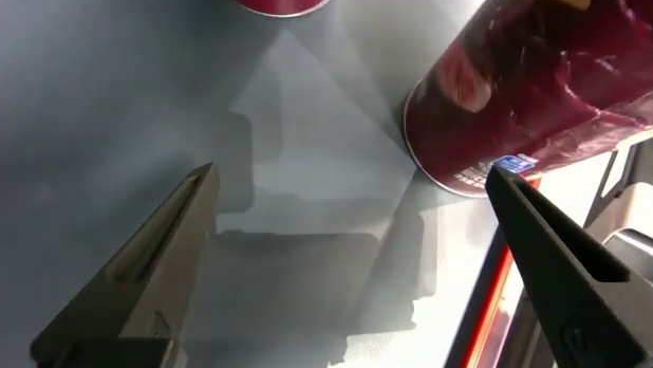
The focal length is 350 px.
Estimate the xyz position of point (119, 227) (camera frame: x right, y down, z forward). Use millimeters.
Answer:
(-83, 18, 139)

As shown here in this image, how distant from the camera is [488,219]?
0.159 metres

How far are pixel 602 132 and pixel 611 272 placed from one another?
36mm

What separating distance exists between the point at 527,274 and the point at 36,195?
0.588 ft

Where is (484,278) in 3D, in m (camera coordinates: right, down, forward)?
(0.070, 0.042, 0.153)

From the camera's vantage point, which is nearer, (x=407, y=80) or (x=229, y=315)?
(x=229, y=315)

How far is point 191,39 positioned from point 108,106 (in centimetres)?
4.7

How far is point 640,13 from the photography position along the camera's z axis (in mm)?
67

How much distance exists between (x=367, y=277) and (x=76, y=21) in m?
0.172

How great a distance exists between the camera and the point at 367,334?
140mm

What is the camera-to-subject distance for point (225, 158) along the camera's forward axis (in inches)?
5.93

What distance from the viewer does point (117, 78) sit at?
0.153m

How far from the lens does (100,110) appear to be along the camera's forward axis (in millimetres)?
149

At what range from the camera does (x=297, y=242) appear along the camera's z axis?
14.6cm

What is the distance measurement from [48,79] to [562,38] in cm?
18.7

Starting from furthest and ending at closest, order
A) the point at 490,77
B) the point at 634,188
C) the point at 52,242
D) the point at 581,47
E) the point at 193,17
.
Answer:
the point at 634,188 → the point at 193,17 → the point at 52,242 → the point at 490,77 → the point at 581,47

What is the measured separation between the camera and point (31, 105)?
14.6 centimetres

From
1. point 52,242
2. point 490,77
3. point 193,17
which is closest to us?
point 490,77

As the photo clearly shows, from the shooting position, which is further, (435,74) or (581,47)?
(435,74)

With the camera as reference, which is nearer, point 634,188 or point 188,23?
point 188,23

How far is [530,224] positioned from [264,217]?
0.320 feet

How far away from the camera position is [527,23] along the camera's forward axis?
8.6 centimetres

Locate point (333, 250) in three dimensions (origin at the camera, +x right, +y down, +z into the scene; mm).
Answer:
(3, 28, 147)
